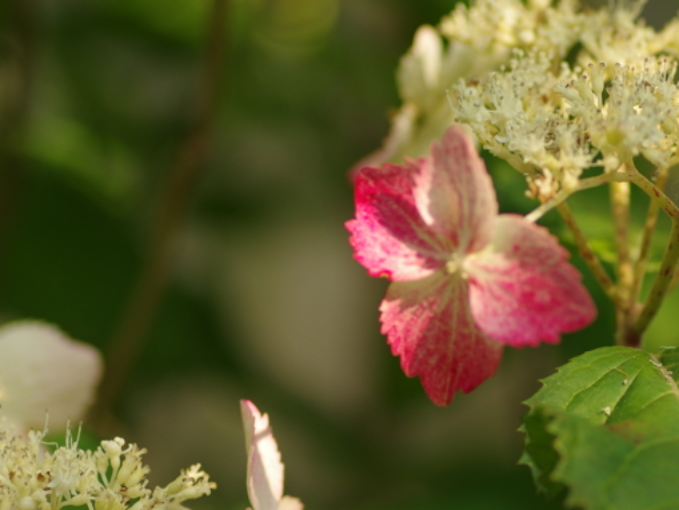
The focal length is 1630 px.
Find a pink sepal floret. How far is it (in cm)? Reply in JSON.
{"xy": [459, 267], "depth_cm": 17.3}
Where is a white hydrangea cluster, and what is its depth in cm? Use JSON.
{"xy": [634, 88], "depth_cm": 17.5}
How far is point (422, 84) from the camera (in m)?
0.210
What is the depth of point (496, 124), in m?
0.177
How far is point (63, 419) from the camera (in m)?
0.215
